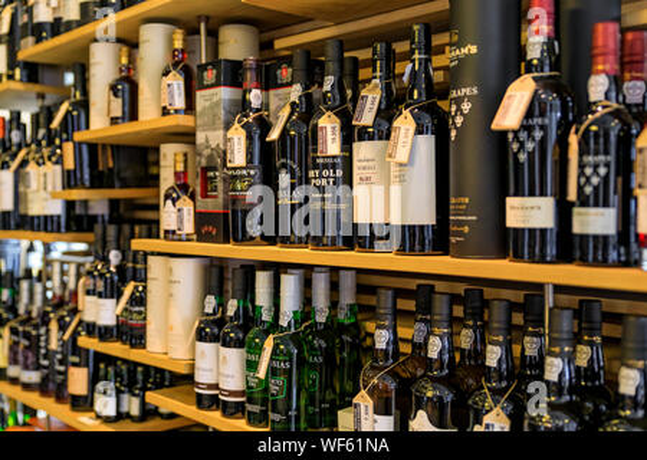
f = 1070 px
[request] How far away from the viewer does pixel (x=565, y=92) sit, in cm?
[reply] I'd estimate 145.6 cm.
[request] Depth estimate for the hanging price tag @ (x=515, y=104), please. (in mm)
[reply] 1450 mm from the camera.
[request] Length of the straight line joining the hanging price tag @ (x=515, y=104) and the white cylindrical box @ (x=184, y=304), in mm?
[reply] 890 mm
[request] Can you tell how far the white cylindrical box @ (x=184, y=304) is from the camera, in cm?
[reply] The camera is 209.1 cm from the white cylindrical box @ (x=184, y=304).
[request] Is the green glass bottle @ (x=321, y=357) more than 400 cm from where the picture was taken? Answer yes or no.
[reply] no
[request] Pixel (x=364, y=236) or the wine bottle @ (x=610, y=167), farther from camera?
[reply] I'd go with pixel (x=364, y=236).
